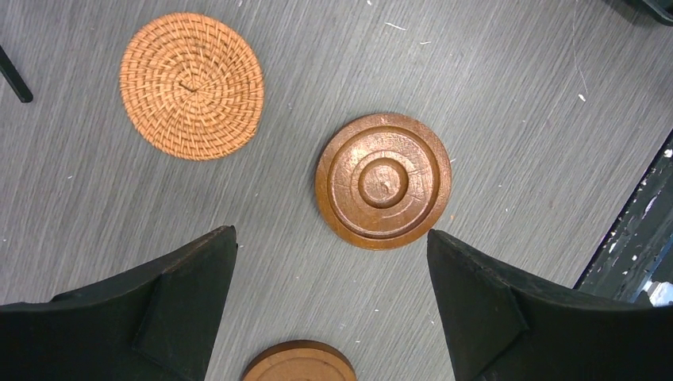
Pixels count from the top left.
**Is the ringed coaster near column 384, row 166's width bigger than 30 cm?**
Nope

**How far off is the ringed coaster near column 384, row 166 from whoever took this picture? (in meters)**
About 0.269 m.

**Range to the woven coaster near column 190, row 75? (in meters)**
Its depth is about 0.236 m.

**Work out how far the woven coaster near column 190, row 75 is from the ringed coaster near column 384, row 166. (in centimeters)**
The distance is about 15.5 cm.

